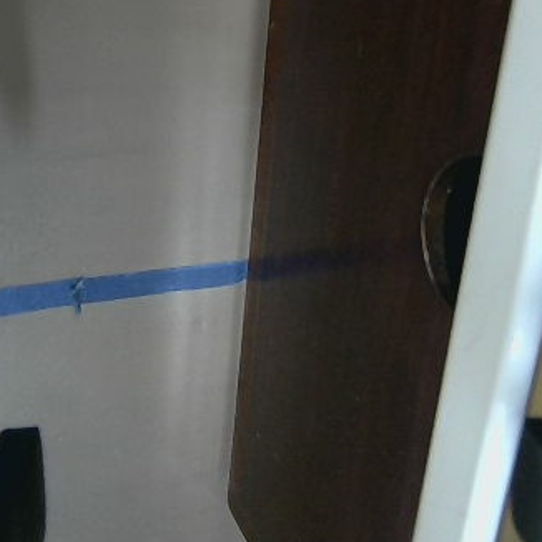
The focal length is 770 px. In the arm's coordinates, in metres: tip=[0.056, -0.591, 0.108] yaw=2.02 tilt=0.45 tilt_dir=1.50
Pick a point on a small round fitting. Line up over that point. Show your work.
Small round fitting: pixel (443, 250)
Spot straight below the gripper: (112, 229)
Gap right in the image ≈ 0.053 m
Gap up in the image ≈ 0.025 m, ignoring height (the point only appears below the landing spot because of the viewpoint)
Image right, in the arm's axes = (cos(yaw), sin(yaw)) = (cos(2.02), sin(2.02)) = (-0.434, 0.901)
Image up, in the arm's axes = (-sin(yaw), cos(yaw)) = (-0.901, -0.434)
Move = gap right × image right + gap up × image up = 0.053 × (-0.434, 0.901) + 0.025 × (-0.901, -0.434) = (-0.046, 0.037) m
Target = tip + move = (0.056, -0.591) + (-0.046, 0.037) = (0.010, -0.554) m
Length of the move = √((-0.046)² + 0.037²) = 0.059 m
Lined up before moving (within 0.02 m)? 0.059 ≥ 0.02, so no
